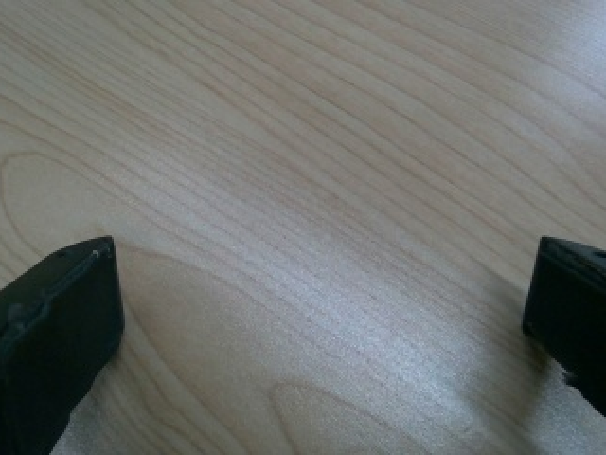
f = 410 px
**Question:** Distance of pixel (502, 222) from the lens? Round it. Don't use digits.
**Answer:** Eleven centimetres

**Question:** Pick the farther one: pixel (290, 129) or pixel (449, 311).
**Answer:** Pixel (290, 129)

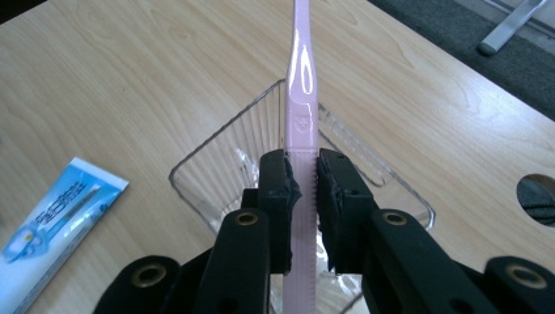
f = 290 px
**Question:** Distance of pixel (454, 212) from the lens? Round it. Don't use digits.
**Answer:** Twenty-five centimetres

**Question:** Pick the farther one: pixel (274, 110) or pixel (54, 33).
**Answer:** Pixel (54, 33)

